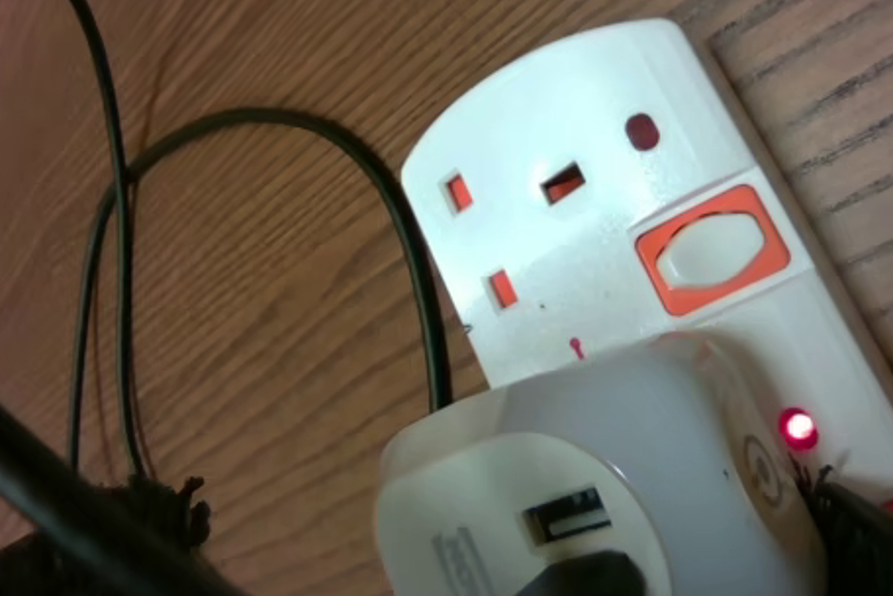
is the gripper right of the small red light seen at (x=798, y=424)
no
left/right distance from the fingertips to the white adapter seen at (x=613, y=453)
1.5 cm to the right
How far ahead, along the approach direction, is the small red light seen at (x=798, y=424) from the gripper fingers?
1.0 cm
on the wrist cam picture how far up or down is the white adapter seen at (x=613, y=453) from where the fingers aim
1.8 cm up
